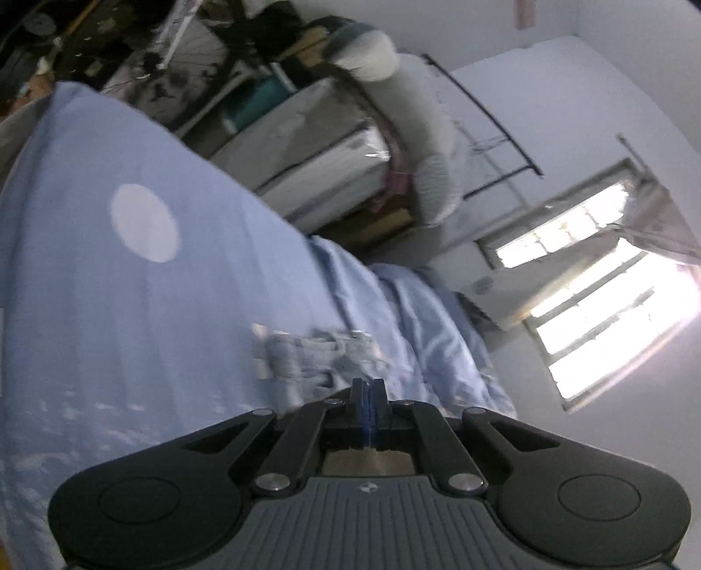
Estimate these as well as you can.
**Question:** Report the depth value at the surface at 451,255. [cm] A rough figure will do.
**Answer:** around 150 centimetres

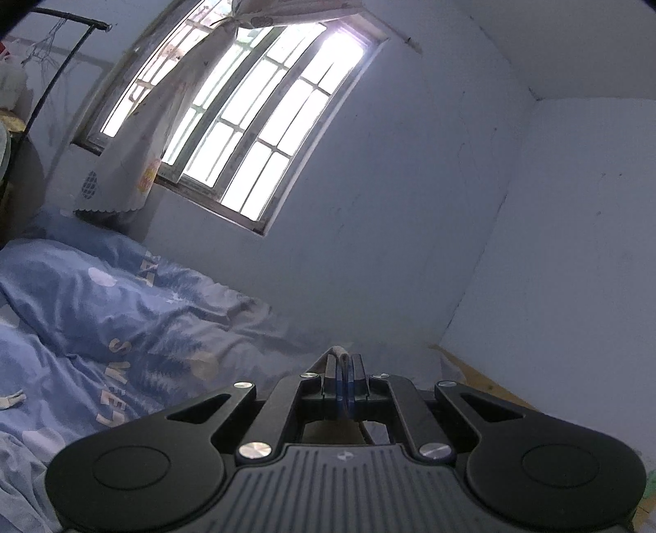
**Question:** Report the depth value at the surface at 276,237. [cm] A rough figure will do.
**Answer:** around 117 centimetres

